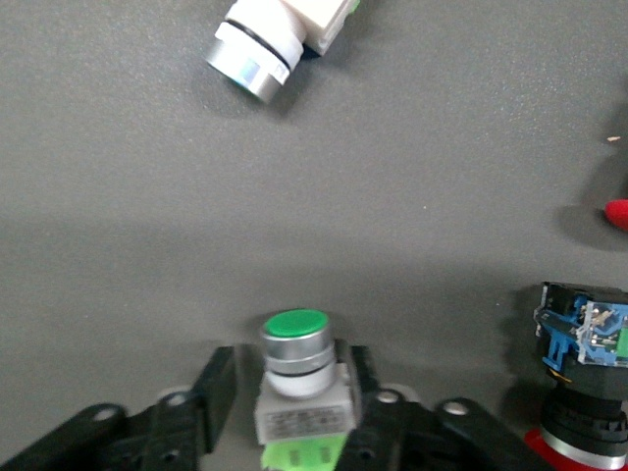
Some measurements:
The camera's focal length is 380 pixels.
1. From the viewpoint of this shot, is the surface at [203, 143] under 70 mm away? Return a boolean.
False
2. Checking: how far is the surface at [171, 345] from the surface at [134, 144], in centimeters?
8.6
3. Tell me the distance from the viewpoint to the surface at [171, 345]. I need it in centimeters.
16.6
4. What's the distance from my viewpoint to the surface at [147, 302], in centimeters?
16.3
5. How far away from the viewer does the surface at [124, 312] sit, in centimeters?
16.3
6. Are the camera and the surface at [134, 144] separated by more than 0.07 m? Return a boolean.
True
